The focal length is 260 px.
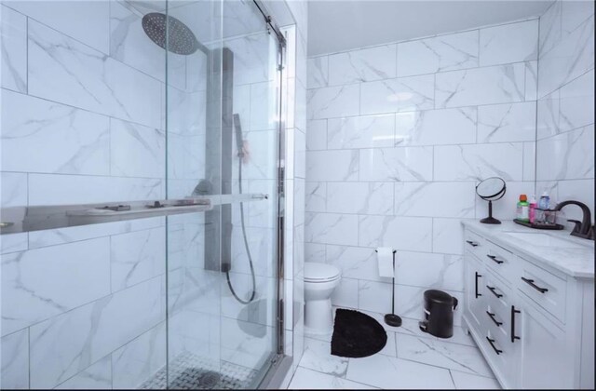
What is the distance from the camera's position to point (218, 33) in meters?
1.04

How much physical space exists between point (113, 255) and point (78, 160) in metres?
0.50

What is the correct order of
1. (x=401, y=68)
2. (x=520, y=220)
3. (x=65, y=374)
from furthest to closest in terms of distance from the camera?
(x=401, y=68) > (x=520, y=220) > (x=65, y=374)

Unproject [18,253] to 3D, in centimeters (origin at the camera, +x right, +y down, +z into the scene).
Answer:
(-114, 24, 106)

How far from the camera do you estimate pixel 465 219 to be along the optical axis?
6.20ft

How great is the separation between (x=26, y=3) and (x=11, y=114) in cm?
46

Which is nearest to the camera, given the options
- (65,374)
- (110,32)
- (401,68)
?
(65,374)

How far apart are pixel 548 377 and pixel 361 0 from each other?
194 cm

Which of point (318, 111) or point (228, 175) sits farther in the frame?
point (318, 111)

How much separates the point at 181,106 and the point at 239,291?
2.80 feet

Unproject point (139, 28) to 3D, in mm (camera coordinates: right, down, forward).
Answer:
(-855, -900, 1401)

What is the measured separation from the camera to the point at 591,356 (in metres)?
0.27

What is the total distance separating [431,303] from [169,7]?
6.88 ft

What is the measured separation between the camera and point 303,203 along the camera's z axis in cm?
158

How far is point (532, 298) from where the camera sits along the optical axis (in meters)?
0.83

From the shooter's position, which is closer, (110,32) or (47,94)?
(47,94)

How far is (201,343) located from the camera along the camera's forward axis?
1001 mm

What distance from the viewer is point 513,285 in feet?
3.39

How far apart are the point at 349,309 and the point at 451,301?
2.43 feet

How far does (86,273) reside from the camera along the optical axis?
1.26m

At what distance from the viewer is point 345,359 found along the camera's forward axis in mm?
581

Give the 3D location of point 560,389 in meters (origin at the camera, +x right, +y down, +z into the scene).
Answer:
(0.26, 0.19, 0.26)

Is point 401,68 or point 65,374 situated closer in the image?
point 65,374
